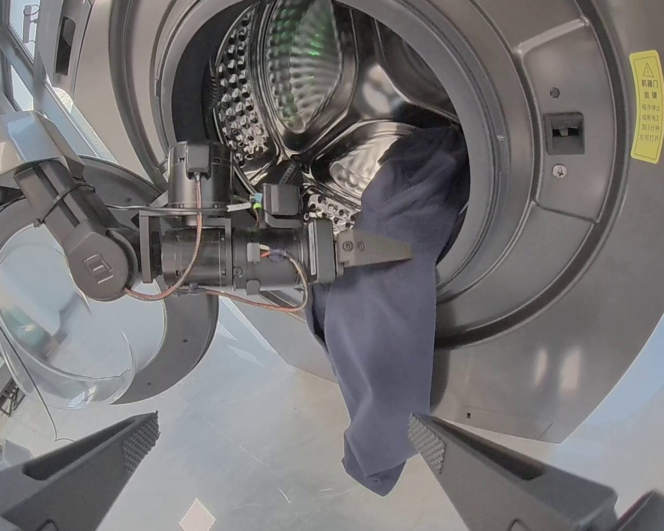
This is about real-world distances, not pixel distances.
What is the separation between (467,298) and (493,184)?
11.0 cm

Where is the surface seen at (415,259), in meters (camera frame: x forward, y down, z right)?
(0.230, -0.006, 0.071)

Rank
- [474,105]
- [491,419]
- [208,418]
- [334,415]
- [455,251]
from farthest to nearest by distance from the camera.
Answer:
[208,418] → [334,415] → [491,419] → [455,251] → [474,105]

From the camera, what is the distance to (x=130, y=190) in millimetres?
269

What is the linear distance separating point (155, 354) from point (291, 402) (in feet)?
1.154

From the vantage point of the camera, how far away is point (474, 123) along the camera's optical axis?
0.441ft

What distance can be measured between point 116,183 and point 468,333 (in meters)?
0.434

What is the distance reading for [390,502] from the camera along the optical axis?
1.164ft

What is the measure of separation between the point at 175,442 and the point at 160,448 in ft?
0.218

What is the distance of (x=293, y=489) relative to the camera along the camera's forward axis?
16.41 inches

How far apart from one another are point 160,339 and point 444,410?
1.544ft

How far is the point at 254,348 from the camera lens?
2.576 feet

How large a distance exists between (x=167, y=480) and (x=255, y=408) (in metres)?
0.322

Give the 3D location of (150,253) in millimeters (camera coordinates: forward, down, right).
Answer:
(165, -10, -129)

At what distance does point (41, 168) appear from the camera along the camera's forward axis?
0.397ft

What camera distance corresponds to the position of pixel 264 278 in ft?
0.655

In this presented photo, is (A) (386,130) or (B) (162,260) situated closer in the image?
(B) (162,260)

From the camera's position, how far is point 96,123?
273mm

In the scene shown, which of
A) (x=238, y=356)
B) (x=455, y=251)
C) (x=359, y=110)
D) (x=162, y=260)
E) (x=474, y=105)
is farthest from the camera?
(x=238, y=356)

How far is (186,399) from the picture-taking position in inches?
27.73

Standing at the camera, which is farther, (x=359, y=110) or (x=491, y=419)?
(x=359, y=110)

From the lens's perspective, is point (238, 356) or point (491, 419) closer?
point (491, 419)

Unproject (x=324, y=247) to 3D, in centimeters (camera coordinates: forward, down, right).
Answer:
(20.4, -1.4, -0.5)
